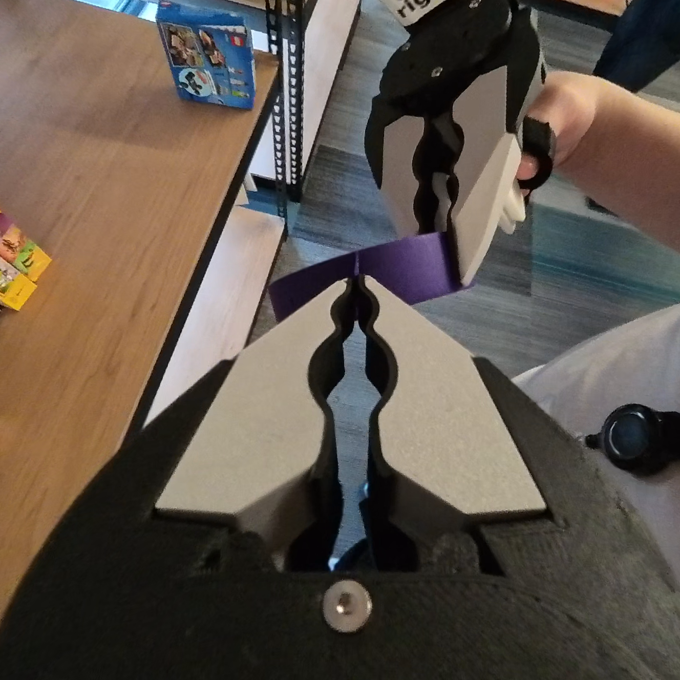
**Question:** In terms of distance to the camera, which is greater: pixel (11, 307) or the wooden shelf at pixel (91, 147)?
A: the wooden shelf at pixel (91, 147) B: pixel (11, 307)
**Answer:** A: the wooden shelf at pixel (91, 147)

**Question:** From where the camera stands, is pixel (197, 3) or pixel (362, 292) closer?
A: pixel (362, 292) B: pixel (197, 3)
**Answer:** A: pixel (362, 292)

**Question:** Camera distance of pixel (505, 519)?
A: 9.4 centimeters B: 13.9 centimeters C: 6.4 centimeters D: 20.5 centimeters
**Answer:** C: 6.4 centimeters

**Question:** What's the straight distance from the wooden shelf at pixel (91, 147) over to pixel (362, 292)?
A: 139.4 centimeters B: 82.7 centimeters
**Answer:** B: 82.7 centimeters

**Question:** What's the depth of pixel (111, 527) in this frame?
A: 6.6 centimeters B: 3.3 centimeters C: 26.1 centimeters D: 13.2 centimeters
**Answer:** A: 6.6 centimeters

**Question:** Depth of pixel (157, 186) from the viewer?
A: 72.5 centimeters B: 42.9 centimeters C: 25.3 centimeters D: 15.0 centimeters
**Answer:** A: 72.5 centimeters

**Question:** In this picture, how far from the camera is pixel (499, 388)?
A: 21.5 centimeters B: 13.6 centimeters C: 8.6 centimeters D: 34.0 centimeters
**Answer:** C: 8.6 centimeters

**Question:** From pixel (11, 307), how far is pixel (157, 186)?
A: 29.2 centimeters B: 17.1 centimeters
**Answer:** A: 29.2 centimeters

